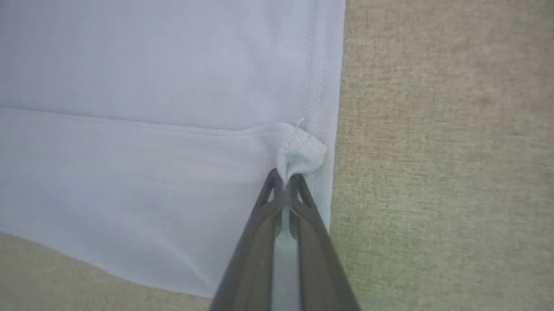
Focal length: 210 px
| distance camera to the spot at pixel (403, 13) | 9.6 cm |
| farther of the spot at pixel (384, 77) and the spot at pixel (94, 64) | The spot at pixel (94, 64) |
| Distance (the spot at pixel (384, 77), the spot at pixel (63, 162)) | 20.0 cm |
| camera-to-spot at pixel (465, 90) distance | 9.0 cm |
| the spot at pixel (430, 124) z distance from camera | 9.3 cm |
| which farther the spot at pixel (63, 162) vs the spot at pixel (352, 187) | The spot at pixel (63, 162) |
